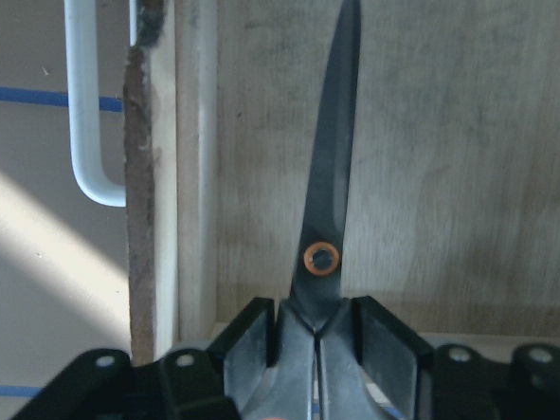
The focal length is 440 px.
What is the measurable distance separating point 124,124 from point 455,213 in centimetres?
15.9

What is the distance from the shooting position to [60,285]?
0.348m

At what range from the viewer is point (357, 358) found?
0.134 meters

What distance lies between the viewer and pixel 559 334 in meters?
0.233

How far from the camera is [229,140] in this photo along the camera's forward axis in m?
0.219

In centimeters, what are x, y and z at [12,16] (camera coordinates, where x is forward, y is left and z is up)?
(30.6, 18.6, 13.5)

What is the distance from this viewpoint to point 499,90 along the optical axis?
0.207 meters

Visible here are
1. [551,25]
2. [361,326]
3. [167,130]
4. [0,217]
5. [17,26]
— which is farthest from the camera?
[0,217]

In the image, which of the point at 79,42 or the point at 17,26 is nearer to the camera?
the point at 79,42

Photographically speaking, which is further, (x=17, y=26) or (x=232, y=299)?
(x=17, y=26)

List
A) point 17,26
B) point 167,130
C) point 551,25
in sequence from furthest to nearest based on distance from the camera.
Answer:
1. point 17,26
2. point 551,25
3. point 167,130

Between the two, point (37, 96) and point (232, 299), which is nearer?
point (232, 299)

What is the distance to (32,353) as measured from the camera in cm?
35.9

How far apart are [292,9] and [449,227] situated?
13.0cm

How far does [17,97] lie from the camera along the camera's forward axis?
1.040 ft

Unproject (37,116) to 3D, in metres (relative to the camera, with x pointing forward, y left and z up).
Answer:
(0.320, 0.176, 0.068)

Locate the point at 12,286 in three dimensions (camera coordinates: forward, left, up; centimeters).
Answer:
(34.7, 20.8, -6.0)

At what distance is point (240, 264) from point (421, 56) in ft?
0.440

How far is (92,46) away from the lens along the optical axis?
0.611ft

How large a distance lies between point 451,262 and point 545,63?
10.3 cm

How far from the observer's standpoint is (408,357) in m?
0.109

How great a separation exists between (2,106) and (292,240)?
9.58 inches

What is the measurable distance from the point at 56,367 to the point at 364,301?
323 millimetres
